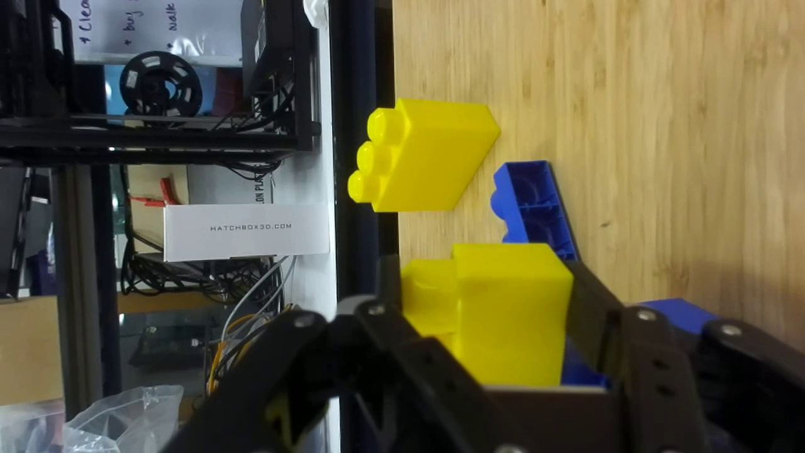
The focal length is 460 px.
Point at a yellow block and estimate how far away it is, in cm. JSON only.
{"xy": [423, 151], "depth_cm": 35.5}
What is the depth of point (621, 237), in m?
0.265
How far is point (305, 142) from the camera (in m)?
0.696
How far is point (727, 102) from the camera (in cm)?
20.9
